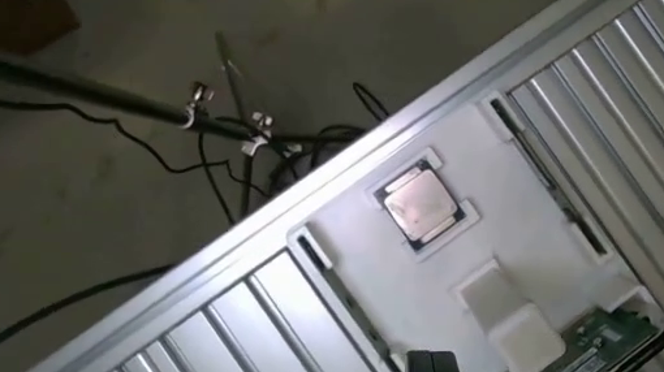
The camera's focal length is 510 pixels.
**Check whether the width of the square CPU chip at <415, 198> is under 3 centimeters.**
No.

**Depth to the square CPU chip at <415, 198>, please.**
Close to 368 millimeters.

